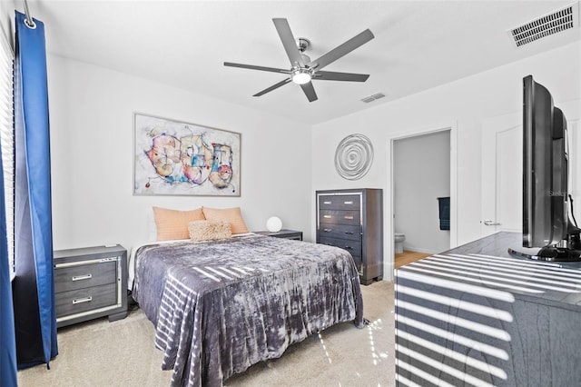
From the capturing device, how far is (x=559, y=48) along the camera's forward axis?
2.59 metres

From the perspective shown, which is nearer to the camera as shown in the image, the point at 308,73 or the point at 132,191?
the point at 308,73

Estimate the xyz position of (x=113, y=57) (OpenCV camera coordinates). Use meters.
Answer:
(-1.78, -1.36, 2.78)

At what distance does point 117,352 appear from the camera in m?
2.06

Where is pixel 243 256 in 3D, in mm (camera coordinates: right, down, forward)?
(-396, 535, 2344)

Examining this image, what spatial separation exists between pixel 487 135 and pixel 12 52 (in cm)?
433

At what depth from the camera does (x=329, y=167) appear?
487 cm

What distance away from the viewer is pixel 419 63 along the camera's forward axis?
2863mm

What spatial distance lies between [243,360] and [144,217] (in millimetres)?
2191

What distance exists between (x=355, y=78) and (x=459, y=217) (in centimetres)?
212

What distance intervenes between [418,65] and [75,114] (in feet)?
11.8

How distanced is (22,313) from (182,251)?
1.10m

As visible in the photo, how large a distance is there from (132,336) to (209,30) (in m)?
2.63

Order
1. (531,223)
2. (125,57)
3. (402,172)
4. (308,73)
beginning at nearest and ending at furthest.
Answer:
(531,223), (308,73), (125,57), (402,172)

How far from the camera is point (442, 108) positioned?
343cm

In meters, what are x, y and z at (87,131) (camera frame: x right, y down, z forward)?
(-2.13, -0.65, 2.91)

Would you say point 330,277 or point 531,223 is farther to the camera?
point 330,277

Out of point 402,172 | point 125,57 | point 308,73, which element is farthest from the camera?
point 402,172

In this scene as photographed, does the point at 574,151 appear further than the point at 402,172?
No

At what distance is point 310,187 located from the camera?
5121 millimetres

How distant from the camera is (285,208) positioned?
468 cm

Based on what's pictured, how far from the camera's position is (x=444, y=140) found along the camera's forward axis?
5.44 m

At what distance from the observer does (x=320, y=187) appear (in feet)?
16.4
